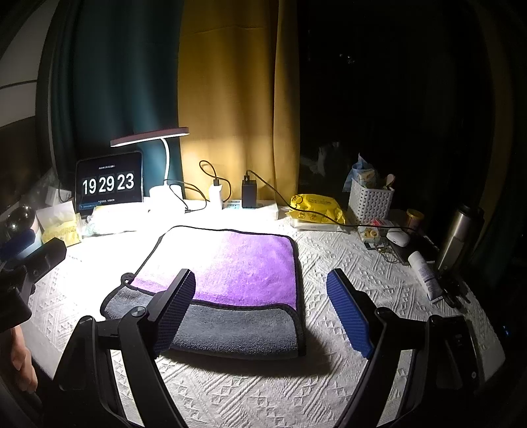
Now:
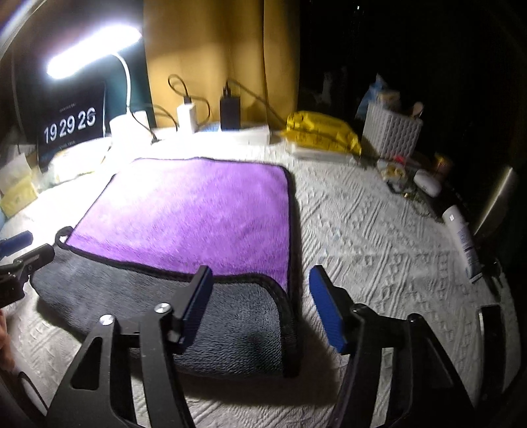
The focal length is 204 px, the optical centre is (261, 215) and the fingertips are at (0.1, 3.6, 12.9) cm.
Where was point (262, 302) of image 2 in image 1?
[283, 317]
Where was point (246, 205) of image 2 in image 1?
[267, 265]
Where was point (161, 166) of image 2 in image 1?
[200, 234]
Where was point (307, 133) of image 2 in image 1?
[306, 212]
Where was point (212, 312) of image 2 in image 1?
[255, 324]
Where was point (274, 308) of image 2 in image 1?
[290, 320]
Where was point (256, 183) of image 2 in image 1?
[272, 250]
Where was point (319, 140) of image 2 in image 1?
[314, 216]
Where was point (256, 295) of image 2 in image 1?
[279, 314]
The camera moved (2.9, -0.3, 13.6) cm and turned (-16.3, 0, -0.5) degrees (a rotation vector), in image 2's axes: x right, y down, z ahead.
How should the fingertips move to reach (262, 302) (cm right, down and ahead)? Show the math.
Match in image 1: (283, 317)
Lens distortion: too large to triangulate
Depth ≈ 14.4 cm
Right of the camera ≈ 0.1 cm
Down from the camera ≈ 6.6 cm
Offset = (right, down, depth) - fingertips = (0.1, 6.6, 14.4) - (0.1, 3.6, 12.9) = (0.0, 3.0, 1.5) cm
Between the fingers? no
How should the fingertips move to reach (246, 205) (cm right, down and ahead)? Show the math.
Match in image 1: (267, 265)
Lens distortion: small
With the camera's turn undone = (267, 265) rotated by (16.3, 0, 0.5) degrees = (267, 206)
Disparity in x = 267 - 246 = 21 px
Pixels from centre = 267 - 261 = 6 px
Depth = (focal length × move right - pixels from centre × move ahead) / disparity = (204 × 2.9 - 6 × 13.6) / 21 = (591.6 - 81.6) / 21 = 510 / 21 = 24.3 cm
Right of the camera = (x - centre x) × depth / focal length = (246 - 261) × 24.3 / 204 = -1.8 cm
Down from the camera = (y - centre y) × depth / focal length = (205 - 215) × 24.3 / 204 = -1.2 cm
Offset = (right, down, depth) - fingertips = (-1.8, -1.2, 24.3) - (0.1, 3.6, 12.9) = (-1.9, -4.8, 11.4) cm
Between the fingers? no
